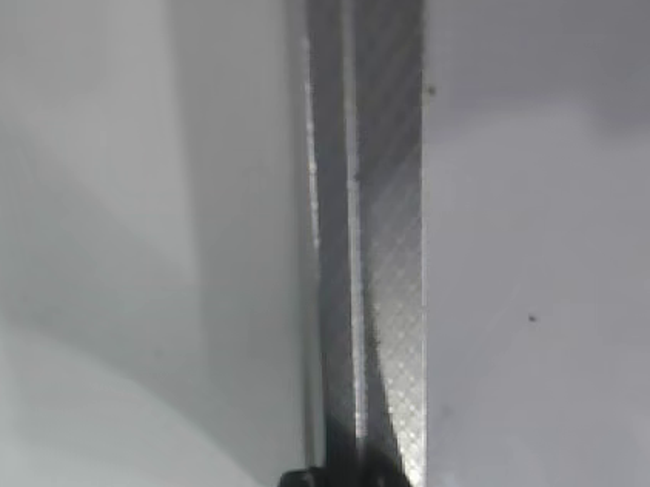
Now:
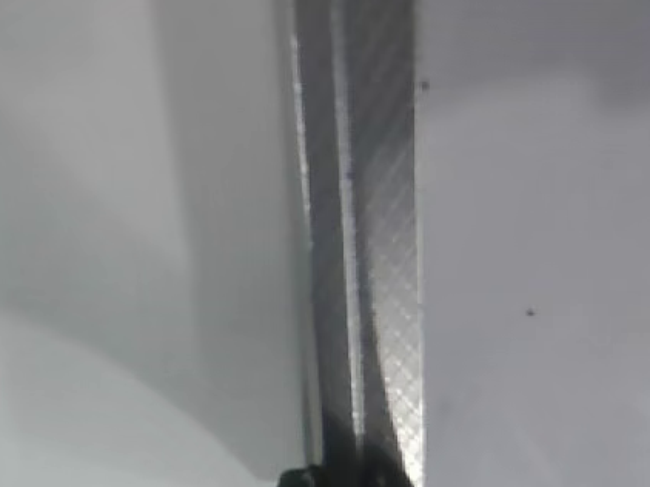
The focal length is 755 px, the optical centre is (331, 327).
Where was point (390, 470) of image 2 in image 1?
on the gripper
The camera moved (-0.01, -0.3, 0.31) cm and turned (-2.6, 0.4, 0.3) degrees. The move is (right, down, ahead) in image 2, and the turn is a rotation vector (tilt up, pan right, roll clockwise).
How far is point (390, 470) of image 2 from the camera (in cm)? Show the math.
In image 1: it moves with the camera, so can't triangulate
Depth ≈ 11.3 cm
